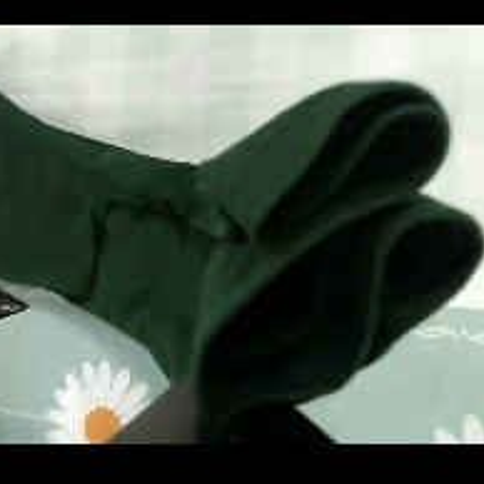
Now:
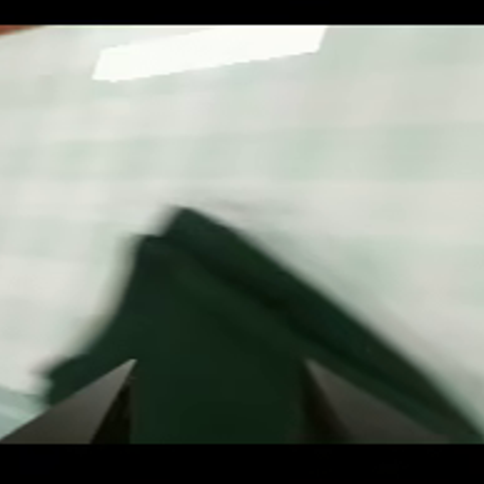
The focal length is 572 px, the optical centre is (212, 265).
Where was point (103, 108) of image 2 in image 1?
out of view
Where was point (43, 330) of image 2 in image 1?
out of view
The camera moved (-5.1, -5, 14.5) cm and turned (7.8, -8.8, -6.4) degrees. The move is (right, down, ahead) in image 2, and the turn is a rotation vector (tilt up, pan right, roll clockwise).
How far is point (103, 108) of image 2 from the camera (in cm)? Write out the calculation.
In image 1: out of view, so can't triangulate
Depth: about 51.4 cm
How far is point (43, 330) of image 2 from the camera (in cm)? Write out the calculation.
In image 1: out of view, so can't triangulate
Depth: about 48.5 cm
